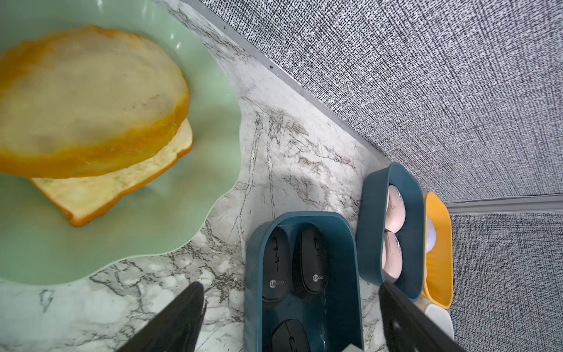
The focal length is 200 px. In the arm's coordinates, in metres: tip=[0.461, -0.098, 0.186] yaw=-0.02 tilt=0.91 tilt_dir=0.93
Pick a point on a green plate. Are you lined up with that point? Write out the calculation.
Green plate: pixel (102, 242)
Where the gripper would land if lowered vertically: (198, 254)
Gap right in the picture ≈ -0.080 m
Gap up in the picture ≈ 0.017 m
Picture right, in the arm's axes = (cos(yaw), sin(yaw)) = (cos(-0.02), sin(-0.02)) = (1.000, -0.020)
Picture up, in the arm's axes = (-sin(yaw), cos(yaw)) = (0.020, 1.000)
Move = gap right × picture right + gap up × picture up = -0.080 × (1.000, -0.020) + 0.017 × (0.020, 1.000) = (-0.080, 0.019) m
Target = tip + move = (0.461, -0.098) + (-0.080, 0.019) = (0.381, -0.079) m
Distance to move = √((-0.080)² + 0.019²) = 0.082 m
Lined up (within 0.02 m)? 0.082 ≥ 0.02, so no
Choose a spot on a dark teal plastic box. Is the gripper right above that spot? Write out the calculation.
Dark teal plastic box: pixel (329, 316)
Where the gripper would land if lowered vertically: (198, 254)
Gap right in the picture ≈ 0.190 m
Gap up in the picture ≈ -0.093 m
Picture right, in the arm's axes = (cos(yaw), sin(yaw)) = (cos(-0.02), sin(-0.02)) = (1.000, -0.020)
Picture up, in the arm's axes = (-sin(yaw), cos(yaw)) = (0.020, 1.000)
Move = gap right × picture right + gap up × picture up = 0.190 × (1.000, -0.020) + (-0.093) × (0.020, 1.000) = (0.188, -0.097) m
Target = tip + move = (0.461, -0.098) + (0.188, -0.097) = (0.649, -0.195) m
Distance to move = √(0.188² + (-0.097)²) = 0.212 m
Lined up (within 0.02 m)? 0.212 ≥ 0.02, so no
